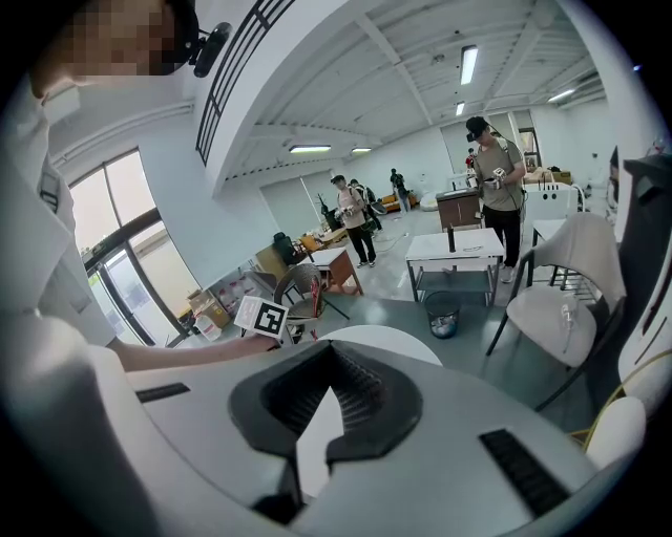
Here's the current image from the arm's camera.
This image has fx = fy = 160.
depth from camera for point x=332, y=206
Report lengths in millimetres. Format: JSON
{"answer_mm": 5694}

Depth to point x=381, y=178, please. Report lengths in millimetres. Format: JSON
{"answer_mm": 5313}

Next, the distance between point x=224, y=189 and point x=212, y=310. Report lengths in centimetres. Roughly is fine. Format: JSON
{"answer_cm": 282}

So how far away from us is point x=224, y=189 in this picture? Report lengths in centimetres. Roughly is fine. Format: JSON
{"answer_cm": 320}

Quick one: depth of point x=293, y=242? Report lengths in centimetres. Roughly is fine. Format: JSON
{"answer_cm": 439}

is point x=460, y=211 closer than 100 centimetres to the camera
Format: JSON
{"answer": false}

